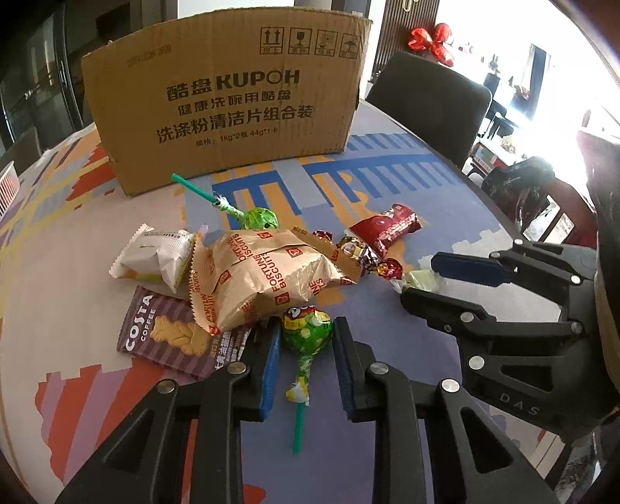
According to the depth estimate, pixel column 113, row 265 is one hundred eighteen millimetres from the camera.
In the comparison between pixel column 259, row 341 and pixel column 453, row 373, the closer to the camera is pixel column 259, row 341.
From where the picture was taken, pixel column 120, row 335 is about one hundred twelve millimetres away.
